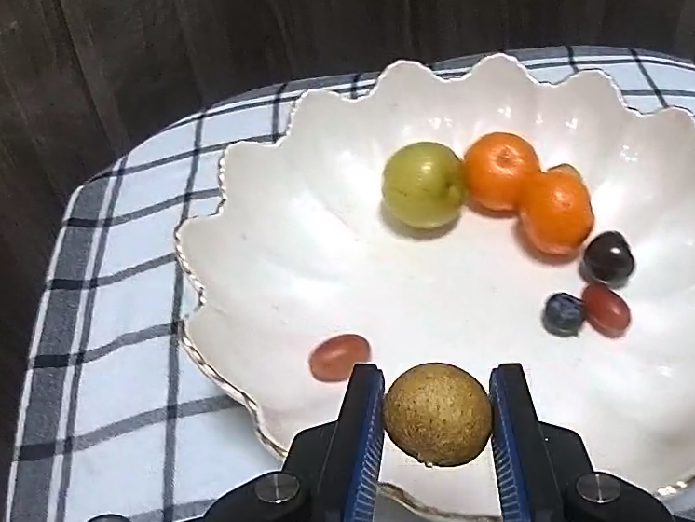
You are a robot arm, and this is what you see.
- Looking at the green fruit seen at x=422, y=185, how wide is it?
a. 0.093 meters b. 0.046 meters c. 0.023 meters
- b
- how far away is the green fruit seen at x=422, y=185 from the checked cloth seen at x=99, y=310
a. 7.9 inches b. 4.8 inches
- a
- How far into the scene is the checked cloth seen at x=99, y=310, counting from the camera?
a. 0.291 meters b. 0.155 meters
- a
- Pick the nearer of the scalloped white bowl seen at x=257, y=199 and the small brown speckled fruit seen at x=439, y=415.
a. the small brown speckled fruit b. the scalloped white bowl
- a
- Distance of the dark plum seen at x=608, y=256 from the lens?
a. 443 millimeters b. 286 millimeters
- b
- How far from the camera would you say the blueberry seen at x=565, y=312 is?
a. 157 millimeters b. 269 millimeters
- b
